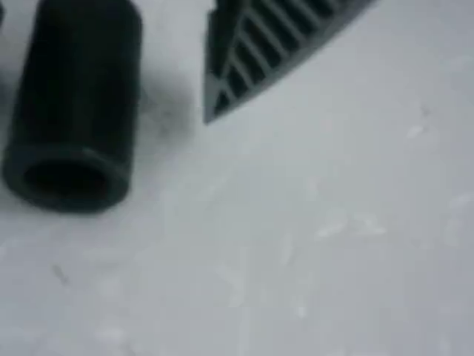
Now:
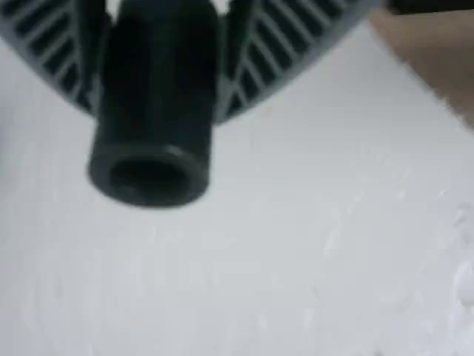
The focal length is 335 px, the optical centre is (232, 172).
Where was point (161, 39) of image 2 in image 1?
moved
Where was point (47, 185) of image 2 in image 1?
out of view
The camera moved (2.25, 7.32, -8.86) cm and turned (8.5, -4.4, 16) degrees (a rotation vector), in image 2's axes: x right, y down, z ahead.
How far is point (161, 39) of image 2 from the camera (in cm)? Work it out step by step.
In image 1: it moved, so can't triangulate
Depth ≈ 10.4 cm
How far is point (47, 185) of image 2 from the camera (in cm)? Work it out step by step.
In image 1: out of view, so can't triangulate
Depth ≈ 24.2 cm
